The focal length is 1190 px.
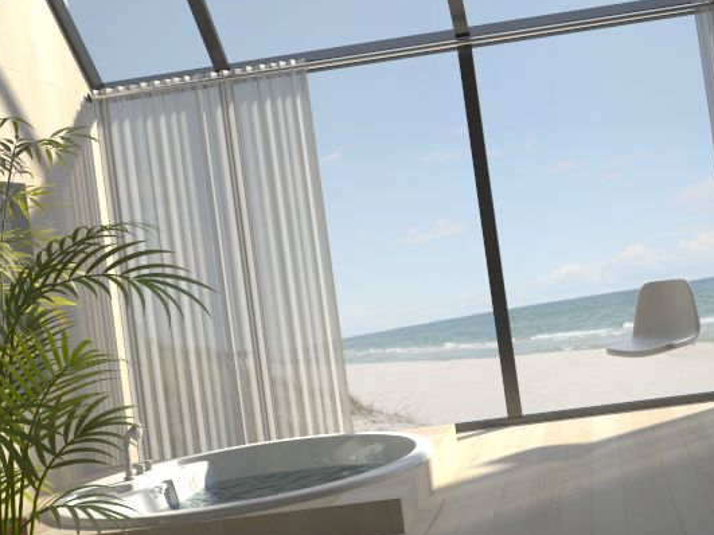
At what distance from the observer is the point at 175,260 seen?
6.56 meters

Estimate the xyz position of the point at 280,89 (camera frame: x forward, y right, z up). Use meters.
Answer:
(6.49, -0.41, 0.97)

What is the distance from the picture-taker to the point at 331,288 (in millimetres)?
6432

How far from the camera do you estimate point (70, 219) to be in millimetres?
6259

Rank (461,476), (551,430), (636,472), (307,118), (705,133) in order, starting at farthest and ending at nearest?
1. (705,133)
2. (307,118)
3. (551,430)
4. (461,476)
5. (636,472)

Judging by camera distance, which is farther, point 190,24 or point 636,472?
point 190,24

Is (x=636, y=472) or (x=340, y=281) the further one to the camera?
(x=340, y=281)

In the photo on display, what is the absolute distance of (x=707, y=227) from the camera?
626 inches

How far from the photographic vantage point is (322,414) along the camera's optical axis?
255 inches

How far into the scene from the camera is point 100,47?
1554 centimetres

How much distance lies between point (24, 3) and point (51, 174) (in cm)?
86

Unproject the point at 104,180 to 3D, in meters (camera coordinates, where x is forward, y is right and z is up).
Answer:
(6.73, -1.38, 0.48)

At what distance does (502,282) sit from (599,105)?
10.5m

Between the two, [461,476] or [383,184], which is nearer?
[461,476]

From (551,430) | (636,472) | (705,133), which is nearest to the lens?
(636,472)

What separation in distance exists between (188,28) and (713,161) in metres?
7.31

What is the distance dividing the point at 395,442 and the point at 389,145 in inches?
445

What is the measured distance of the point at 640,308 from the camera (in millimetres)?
5958

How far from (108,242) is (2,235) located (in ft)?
7.94

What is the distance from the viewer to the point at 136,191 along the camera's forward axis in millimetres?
6653

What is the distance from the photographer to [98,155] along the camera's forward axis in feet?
22.0

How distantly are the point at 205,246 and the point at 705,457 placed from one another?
2988 millimetres

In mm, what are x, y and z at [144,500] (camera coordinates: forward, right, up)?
(5271, -897, -991)
